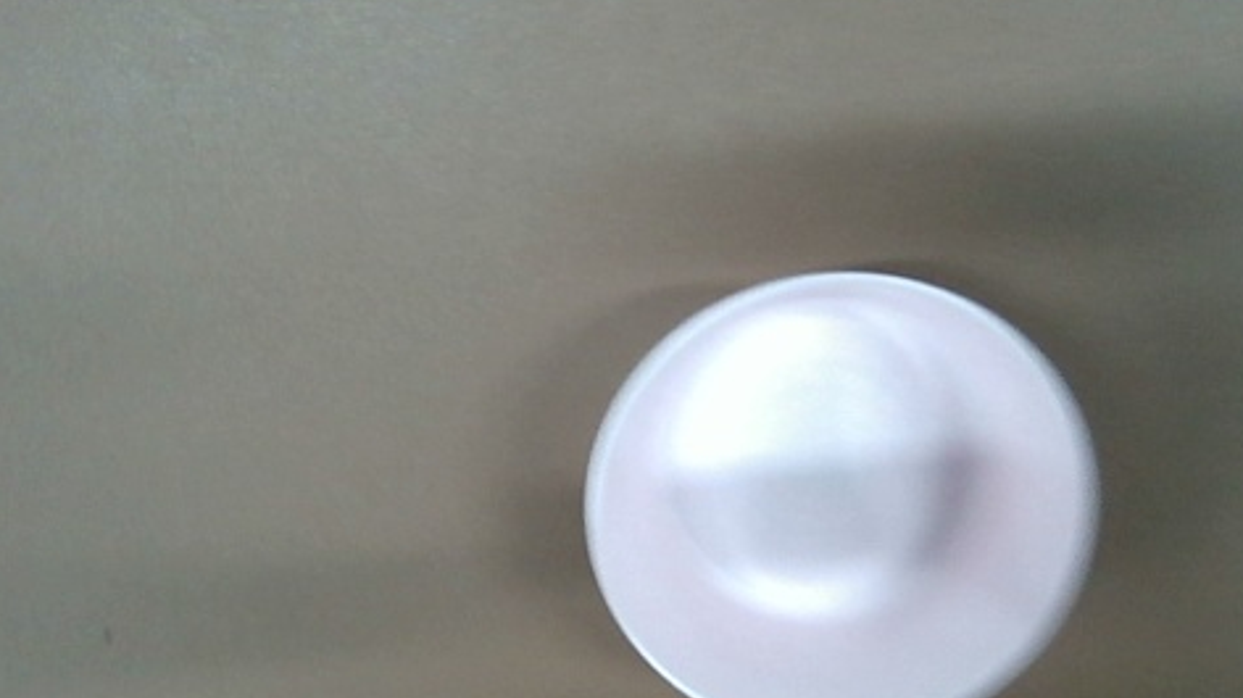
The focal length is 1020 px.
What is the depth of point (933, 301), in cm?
25.5
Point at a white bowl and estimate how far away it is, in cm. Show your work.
Pixel: (841, 475)
Edge pixels: (668, 678), (1016, 330)
Size in pixels = sqrt((1016 - 668)^2 + (678 - 330)^2) = 492 px
Physical size: about 12.2 cm
Distance = focal length * physical size / size in pixels = 1020 * 12.2 / 492 = 25.3 cm
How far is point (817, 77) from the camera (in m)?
0.26
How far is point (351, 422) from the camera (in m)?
0.28
